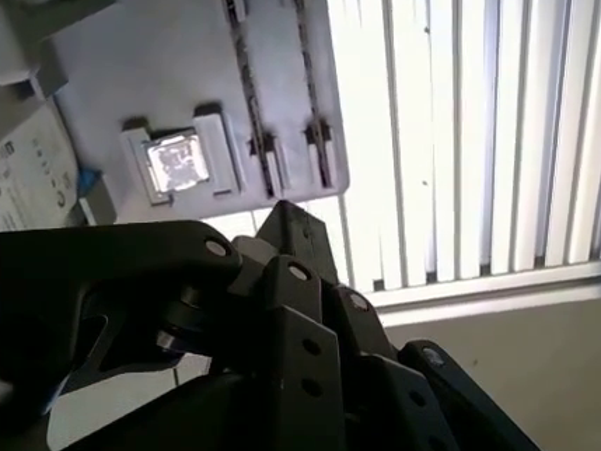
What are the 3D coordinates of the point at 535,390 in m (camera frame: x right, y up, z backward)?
(0.207, -0.145, -0.490)

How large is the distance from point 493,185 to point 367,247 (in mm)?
95

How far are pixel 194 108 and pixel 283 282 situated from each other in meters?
0.25

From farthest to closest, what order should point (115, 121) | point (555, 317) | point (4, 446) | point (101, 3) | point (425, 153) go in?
point (555, 317), point (425, 153), point (115, 121), point (101, 3), point (4, 446)

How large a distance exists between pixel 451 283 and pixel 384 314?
5.6 centimetres

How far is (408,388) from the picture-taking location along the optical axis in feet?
0.31

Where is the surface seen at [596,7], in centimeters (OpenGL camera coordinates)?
(16.9, 12.4, -33.1)

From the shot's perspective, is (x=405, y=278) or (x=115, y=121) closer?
(x=115, y=121)

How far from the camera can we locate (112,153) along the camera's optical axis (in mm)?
354

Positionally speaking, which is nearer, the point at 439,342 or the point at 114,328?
the point at 114,328

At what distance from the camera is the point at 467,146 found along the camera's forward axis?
37.1 centimetres

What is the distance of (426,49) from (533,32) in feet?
0.20

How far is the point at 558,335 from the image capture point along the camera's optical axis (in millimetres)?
458

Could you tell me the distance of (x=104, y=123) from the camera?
34.4cm

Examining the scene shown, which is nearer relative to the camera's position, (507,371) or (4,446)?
(4,446)

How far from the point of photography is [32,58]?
20.0cm

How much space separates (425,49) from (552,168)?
0.407 ft

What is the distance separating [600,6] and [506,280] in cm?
19.2

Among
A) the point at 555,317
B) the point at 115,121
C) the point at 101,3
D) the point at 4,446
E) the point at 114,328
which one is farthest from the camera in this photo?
the point at 555,317

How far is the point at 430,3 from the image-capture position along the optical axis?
0.33 m

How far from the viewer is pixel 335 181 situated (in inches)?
13.66

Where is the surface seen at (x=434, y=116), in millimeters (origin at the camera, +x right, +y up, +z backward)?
(85, 68, -360)

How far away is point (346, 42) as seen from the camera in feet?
1.10
